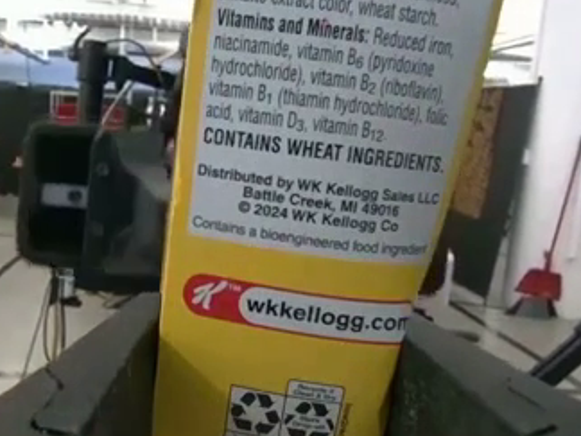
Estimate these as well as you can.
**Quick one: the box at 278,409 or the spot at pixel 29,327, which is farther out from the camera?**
The spot at pixel 29,327.

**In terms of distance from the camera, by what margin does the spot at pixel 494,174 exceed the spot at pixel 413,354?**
4.62m.

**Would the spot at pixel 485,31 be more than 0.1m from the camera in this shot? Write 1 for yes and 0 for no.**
0

